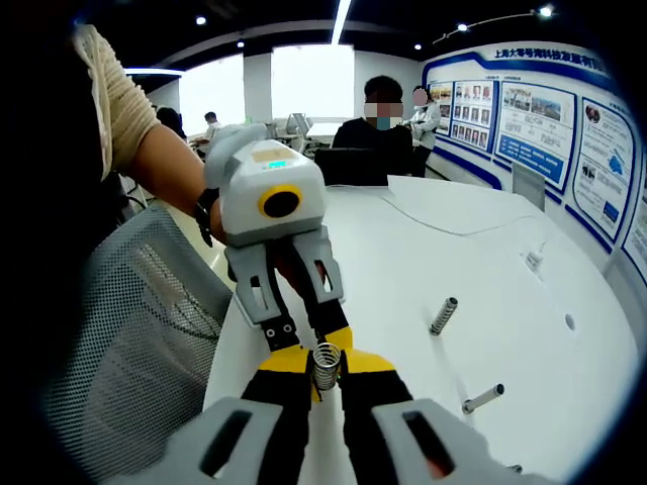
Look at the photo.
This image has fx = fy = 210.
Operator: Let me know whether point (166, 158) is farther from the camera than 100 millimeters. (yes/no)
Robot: Yes.
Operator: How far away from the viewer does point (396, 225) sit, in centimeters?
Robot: It's about 42.5 centimeters away.
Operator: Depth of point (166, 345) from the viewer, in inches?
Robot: Around 6.8 inches.
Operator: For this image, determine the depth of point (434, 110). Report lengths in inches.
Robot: Around 74.5 inches.
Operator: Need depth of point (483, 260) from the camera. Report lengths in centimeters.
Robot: Close to 33.5 centimeters.
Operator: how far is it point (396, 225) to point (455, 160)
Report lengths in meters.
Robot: 3.389 meters or so.
